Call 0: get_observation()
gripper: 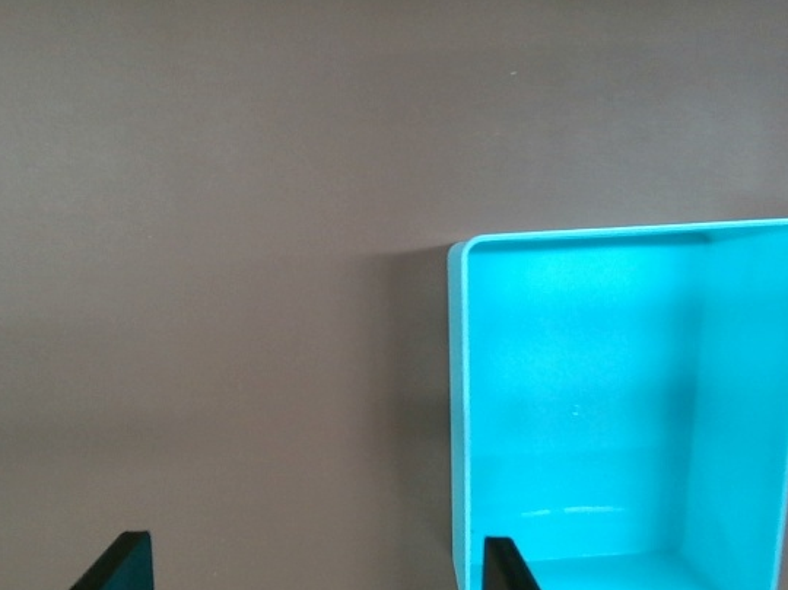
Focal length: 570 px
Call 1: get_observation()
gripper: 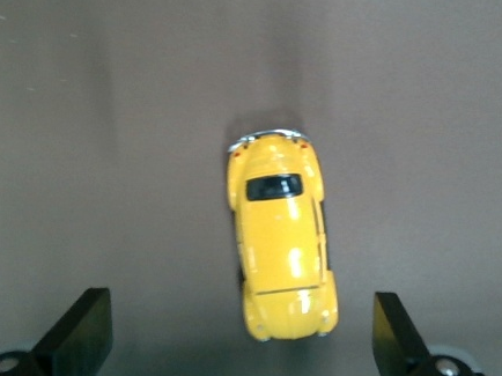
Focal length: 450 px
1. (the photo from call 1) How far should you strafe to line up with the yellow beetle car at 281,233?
It's 1.4 centimetres right.
